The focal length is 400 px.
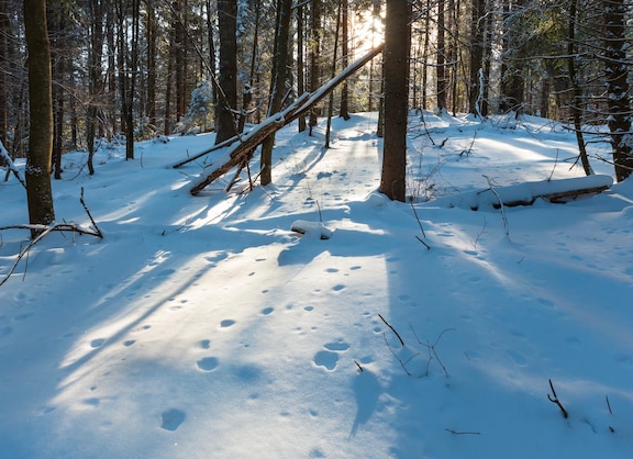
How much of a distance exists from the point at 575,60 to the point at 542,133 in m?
7.29

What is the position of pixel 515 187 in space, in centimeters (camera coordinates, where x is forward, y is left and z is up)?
(597, -295, 63)

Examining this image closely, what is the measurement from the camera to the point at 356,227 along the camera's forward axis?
514 centimetres

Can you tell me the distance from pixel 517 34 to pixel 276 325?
798 centimetres

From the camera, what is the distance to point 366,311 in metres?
3.15

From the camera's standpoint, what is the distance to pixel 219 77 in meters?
11.9

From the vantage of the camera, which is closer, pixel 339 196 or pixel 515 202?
pixel 515 202

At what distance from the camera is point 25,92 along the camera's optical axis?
1101 centimetres

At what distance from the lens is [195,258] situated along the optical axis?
4766mm

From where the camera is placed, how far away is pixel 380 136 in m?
15.3

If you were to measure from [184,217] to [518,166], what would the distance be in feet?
24.6

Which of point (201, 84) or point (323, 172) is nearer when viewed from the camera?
point (323, 172)

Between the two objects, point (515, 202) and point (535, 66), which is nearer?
point (515, 202)

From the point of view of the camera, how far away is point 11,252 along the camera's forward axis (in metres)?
5.02

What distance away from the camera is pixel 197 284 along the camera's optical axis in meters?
4.04

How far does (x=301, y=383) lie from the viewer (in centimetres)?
243

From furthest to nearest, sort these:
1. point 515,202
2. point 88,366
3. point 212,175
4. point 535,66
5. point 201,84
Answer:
point 201,84, point 535,66, point 212,175, point 515,202, point 88,366

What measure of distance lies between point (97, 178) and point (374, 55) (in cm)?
859

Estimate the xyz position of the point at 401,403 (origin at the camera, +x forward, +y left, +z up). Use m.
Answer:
(2.27, -0.48, -0.98)

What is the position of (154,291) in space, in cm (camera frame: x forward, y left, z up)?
(395, 160, -61)

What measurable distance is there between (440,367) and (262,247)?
287cm

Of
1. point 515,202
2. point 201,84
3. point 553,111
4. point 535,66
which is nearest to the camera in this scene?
point 515,202

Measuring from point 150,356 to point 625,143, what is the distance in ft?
23.6
